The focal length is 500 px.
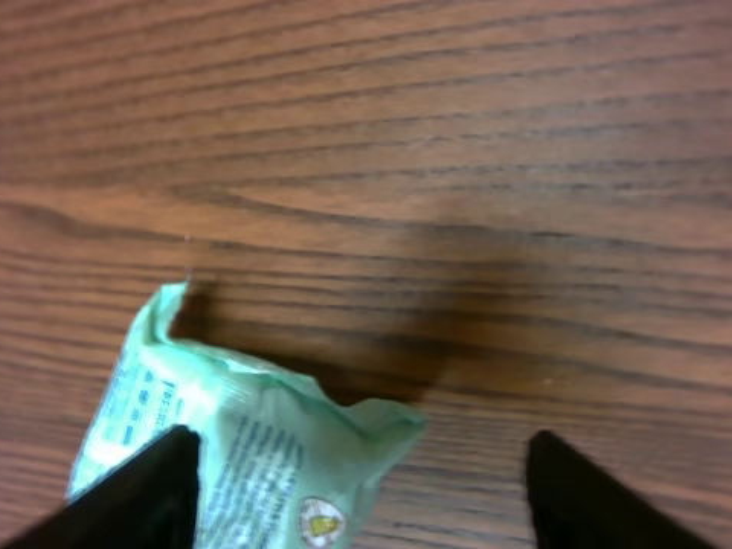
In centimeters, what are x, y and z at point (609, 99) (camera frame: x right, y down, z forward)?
(6.0, -4.3, 12.0)

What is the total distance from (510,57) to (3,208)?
16.1cm

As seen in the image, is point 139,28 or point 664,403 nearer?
point 664,403

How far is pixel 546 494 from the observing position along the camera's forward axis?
83 millimetres

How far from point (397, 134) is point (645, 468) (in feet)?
0.34

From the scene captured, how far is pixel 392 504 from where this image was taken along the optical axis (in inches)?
5.24

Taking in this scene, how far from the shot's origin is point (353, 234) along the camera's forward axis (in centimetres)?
13.5

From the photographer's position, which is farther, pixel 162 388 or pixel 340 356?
pixel 340 356

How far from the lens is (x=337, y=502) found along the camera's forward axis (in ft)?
0.36

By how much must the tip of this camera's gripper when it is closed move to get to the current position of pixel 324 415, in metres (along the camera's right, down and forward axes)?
(-0.011, -0.003, 0.015)

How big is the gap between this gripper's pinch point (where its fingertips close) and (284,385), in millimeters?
27

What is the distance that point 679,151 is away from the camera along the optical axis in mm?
117

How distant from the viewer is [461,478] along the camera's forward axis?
0.423 ft

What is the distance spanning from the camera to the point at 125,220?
0.15 meters

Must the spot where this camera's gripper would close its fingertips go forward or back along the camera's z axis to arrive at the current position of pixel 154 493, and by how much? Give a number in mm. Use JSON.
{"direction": "back", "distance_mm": 20}

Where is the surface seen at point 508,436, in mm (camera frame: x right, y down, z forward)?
(37, 42, 126)

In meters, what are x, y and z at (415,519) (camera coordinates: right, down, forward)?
(0.013, 0.065, 0.132)

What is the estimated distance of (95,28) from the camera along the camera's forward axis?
0.15 meters

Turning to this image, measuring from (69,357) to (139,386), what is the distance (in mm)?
56

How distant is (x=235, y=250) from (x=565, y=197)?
9.0 cm

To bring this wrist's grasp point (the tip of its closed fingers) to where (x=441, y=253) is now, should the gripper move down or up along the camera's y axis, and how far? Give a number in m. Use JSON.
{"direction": "up", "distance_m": 0.040}

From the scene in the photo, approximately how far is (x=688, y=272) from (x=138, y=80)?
0.527 ft

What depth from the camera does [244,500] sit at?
0.11m
